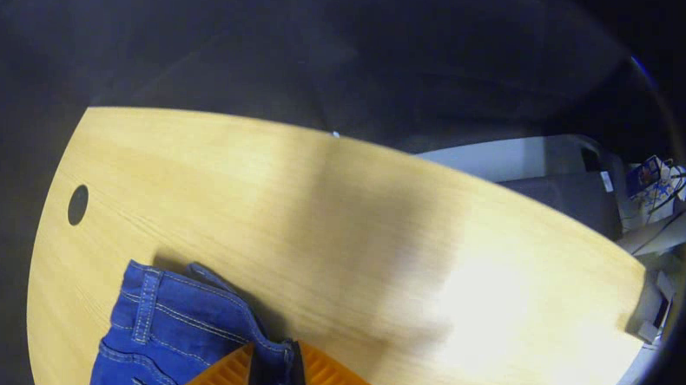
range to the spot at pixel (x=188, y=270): 16 cm
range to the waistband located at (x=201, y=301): 13 cm
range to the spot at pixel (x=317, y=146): 18 cm
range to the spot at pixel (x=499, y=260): 14 cm
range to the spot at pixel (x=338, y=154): 17 cm
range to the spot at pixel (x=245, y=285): 15 cm
